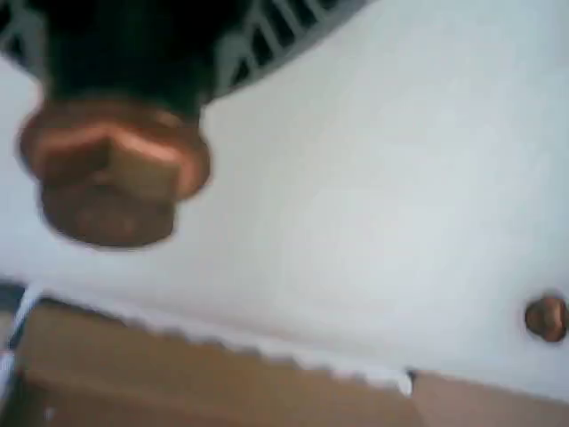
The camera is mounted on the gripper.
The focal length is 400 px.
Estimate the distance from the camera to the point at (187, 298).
30.1 cm
